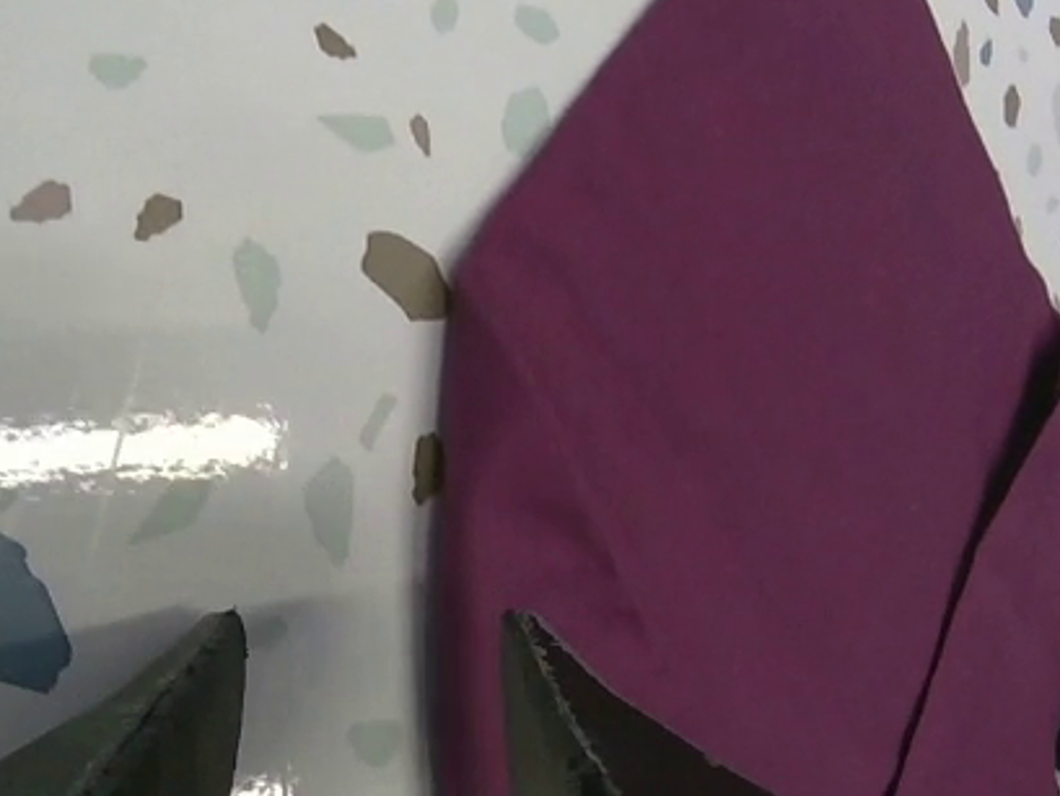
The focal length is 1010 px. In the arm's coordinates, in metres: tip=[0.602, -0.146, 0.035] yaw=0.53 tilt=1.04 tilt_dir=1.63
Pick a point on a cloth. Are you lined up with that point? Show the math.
Cloth: pixel (755, 423)
Going straight down, the gripper lands at: (308, 612)
Offset right in the image ≈ 0.123 m
Offset up in the image ≈ 0.036 m
Image right, in the arm's axes = (cos(yaw), sin(yaw)) = (cos(0.53), sin(0.53)) = (0.863, 0.506)
Image up, in the arm's axes = (-sin(yaw), cos(yaw)) = (-0.506, 0.863)
Move = offset right × image right + offset up × image up = 0.123 × (0.863, 0.506) + 0.036 × (-0.506, 0.863) = (0.088, 0.093) m
Target = tip + move = (0.602, -0.146) + (0.088, 0.093) = (0.690, -0.053) m
Distance to move = √(0.088² + 0.093²) = 0.128 m
Lined up (within 0.02 m)? 0.128 ≥ 0.02, so no
